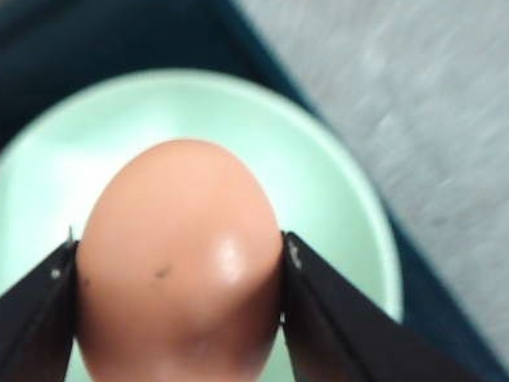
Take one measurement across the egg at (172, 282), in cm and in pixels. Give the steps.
True size ~ 3.8 cm
Edge pixels: (79, 282), (278, 282)
Size in pixels = 278 - 79 = 199 px
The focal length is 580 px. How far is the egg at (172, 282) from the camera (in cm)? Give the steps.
Depth = focal length * true size / size in pixels = 580 * 3.8 / 199 = 11.1 cm
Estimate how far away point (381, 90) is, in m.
0.251
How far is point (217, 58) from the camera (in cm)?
24.4
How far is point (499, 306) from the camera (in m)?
0.244
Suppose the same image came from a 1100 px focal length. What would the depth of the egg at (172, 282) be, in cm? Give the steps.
Depth = focal length * true size / size in pixels = 1100 * 3.8 / 199 = 21.0 cm
